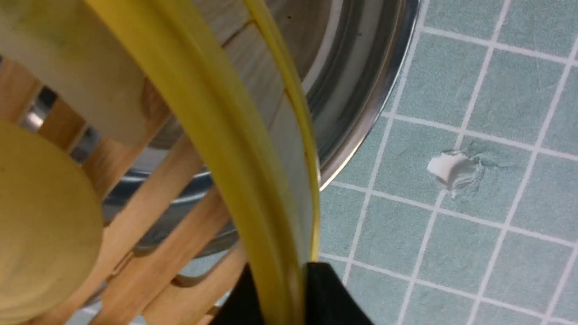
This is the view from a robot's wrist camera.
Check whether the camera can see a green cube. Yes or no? No.
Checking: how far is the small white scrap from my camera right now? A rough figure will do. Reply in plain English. Maybe 28 centimeters.
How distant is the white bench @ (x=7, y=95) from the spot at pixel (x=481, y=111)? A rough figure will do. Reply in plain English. This photo doesn't show any white bench.
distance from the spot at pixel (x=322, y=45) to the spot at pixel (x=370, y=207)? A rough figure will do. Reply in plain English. It's about 10 centimeters.
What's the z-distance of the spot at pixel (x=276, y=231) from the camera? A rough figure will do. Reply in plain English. 8 centimeters or so.
